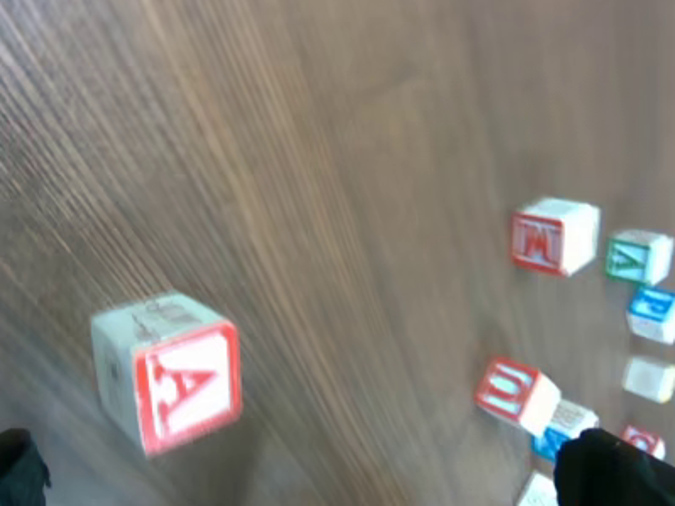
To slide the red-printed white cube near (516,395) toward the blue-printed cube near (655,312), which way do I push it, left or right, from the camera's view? Right
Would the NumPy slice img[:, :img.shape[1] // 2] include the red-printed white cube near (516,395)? No
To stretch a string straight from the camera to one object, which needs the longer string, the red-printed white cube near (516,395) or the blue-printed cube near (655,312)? The blue-printed cube
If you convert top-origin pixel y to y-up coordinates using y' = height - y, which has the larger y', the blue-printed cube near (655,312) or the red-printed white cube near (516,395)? The blue-printed cube
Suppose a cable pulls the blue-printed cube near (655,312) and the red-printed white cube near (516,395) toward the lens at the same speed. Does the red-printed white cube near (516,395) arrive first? Yes
